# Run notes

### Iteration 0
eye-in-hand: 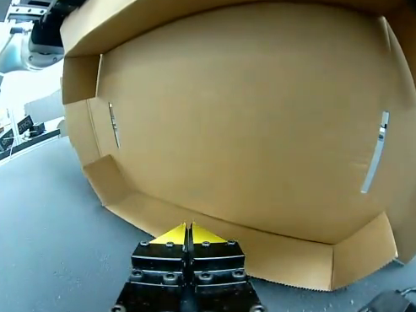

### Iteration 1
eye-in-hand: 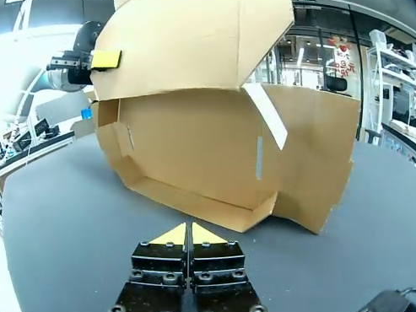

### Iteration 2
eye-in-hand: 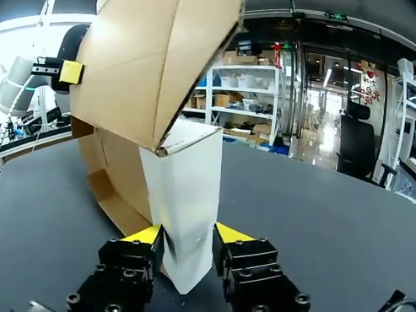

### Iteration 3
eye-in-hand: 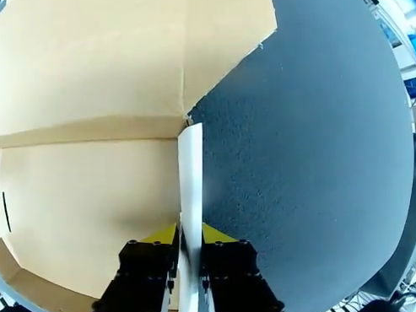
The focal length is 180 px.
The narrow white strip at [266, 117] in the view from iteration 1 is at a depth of 11 centimeters.
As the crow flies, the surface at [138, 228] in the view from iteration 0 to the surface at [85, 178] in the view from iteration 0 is 14 centimeters.
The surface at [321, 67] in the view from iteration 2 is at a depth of 344 centimeters.
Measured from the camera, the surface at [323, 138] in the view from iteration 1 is 12 centimeters away.
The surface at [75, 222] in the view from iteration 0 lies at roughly 11 centimeters from the camera.
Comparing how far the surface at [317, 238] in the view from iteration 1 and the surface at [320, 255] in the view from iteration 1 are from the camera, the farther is the surface at [317, 238] in the view from iteration 1.
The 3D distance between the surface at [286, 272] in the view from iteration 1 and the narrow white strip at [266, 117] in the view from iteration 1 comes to 12 centimeters.
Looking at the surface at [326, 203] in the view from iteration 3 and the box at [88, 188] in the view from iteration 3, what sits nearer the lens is the box at [88, 188] in the view from iteration 3.
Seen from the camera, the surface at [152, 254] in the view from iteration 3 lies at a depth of 7 centimeters.
